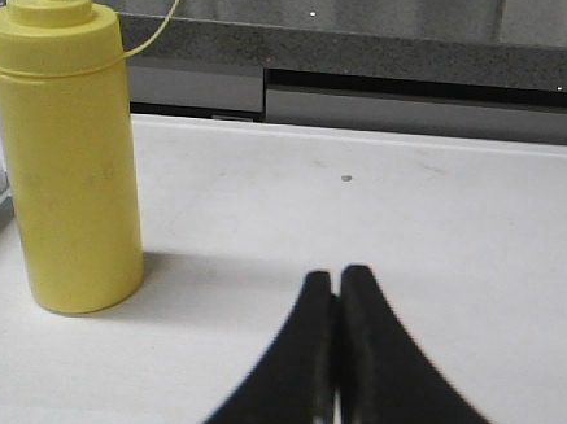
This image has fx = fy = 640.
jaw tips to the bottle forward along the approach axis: 18.8 cm
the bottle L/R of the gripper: Left
